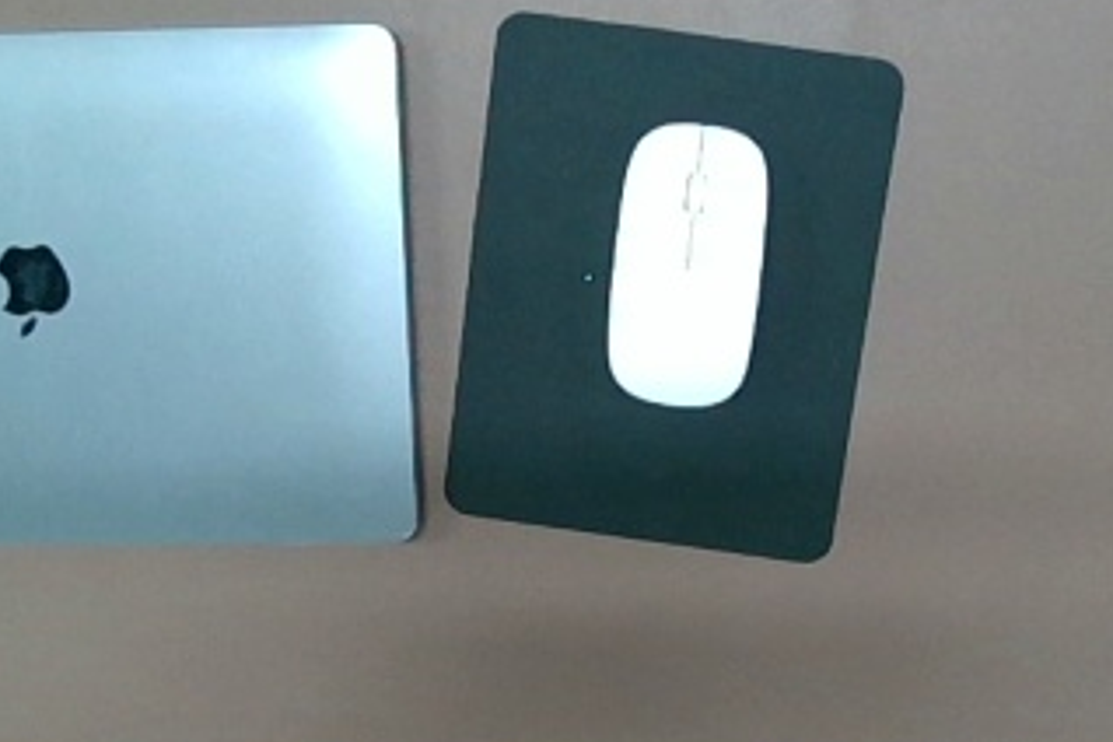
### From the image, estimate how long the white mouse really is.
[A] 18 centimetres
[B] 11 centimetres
B

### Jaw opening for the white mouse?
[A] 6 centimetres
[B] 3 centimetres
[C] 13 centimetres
A

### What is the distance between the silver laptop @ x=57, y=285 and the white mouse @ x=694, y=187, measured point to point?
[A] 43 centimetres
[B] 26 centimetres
B

